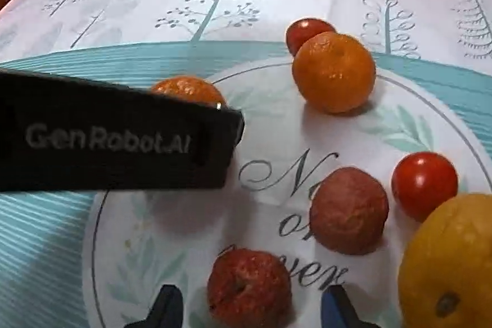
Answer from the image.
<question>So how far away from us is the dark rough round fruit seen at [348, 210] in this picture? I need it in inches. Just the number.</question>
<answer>4.5</answer>
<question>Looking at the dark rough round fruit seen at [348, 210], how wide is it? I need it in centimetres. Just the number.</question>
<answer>2.7</answer>
